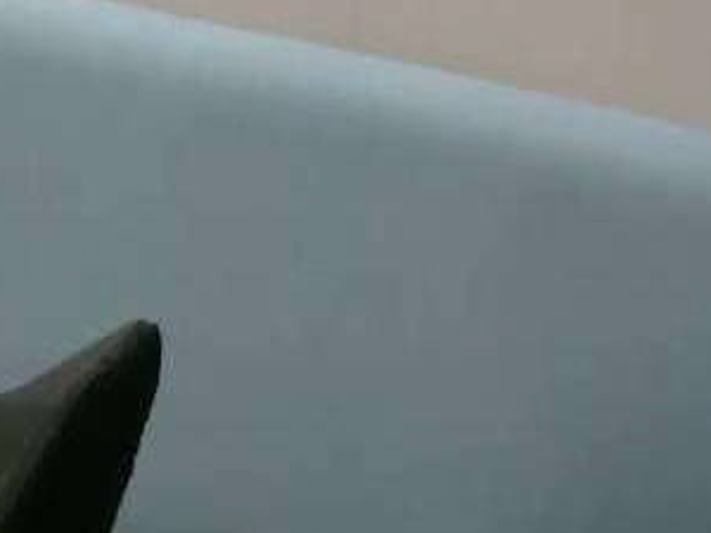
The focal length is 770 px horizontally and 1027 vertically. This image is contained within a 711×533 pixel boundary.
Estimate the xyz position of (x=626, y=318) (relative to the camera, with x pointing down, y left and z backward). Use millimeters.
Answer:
(39, -268, -741)

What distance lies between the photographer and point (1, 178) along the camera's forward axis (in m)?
0.729

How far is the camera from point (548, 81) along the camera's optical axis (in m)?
0.841

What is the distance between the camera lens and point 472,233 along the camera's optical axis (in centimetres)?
73.2

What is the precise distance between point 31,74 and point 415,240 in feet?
1.201

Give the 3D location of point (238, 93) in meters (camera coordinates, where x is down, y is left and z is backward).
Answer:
(-0.116, 0.106, -0.722)

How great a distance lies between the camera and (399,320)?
0.741 metres

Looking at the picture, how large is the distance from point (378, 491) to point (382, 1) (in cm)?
38.4

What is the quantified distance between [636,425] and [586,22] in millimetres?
325

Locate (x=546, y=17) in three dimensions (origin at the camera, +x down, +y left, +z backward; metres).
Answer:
(-0.197, -0.205, -0.828)

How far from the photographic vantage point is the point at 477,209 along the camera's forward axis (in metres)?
0.730

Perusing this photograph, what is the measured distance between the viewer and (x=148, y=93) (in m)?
0.722

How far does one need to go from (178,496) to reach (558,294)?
40.2cm

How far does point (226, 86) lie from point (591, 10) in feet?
1.286

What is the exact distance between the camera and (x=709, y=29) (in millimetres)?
827

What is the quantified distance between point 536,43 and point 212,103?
1.150 feet

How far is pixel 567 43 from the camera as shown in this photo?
0.833 meters

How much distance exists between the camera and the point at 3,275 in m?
0.737
